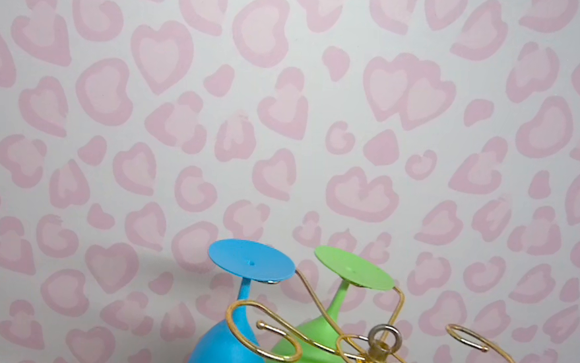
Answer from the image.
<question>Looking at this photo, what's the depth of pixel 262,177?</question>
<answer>59.8 cm</answer>
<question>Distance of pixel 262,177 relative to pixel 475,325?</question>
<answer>40.3 cm</answer>
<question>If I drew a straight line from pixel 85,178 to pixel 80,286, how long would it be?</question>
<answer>14.7 cm</answer>
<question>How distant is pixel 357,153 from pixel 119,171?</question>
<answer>31.0 cm</answer>
